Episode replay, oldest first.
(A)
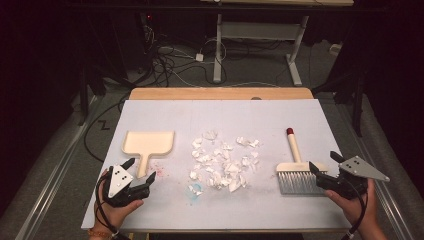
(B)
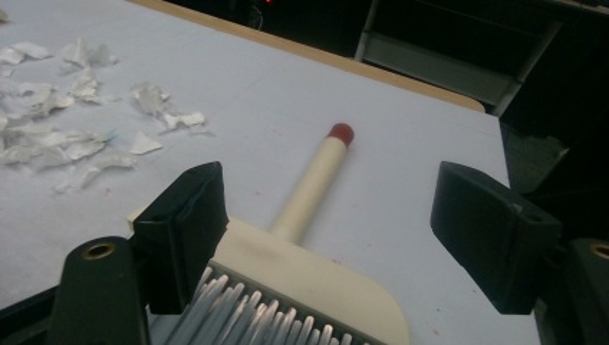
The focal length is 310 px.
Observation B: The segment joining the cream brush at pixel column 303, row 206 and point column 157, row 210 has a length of 15.4 centimeters.
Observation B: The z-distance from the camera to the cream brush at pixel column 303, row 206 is 21.9 centimeters.
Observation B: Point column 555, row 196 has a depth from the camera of 111.3 centimeters.
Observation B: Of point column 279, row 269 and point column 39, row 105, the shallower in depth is point column 279, row 269.
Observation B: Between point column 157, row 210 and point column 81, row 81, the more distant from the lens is point column 81, row 81.
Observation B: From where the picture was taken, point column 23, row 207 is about 19.0 centimeters away.
